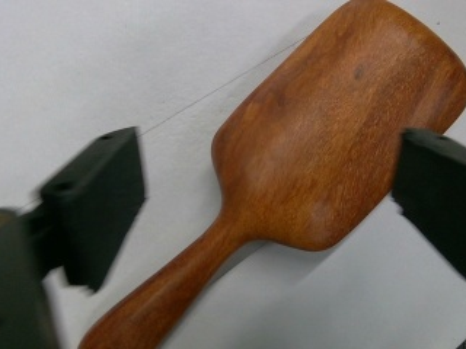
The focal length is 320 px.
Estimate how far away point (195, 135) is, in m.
0.190
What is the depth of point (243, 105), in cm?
16.0
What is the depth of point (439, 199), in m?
0.080
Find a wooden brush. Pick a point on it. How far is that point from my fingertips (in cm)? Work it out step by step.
Where the fingertips would meet: at (263, 161), depth ≈ 10.8 cm
Wooden brush: at (334, 137), depth ≈ 14.7 cm
Forward = object depth − fingertip depth = 14.7 − 10.8 = 3.9 cm
Right of the fingertips ≈ 3.5 cm
Down from the fingertips ≈ -1.3 cm
Distance = √(forward² + right² + down²) = √(3.9² + 3.5² + (-1.3)²) = 5.4 cm
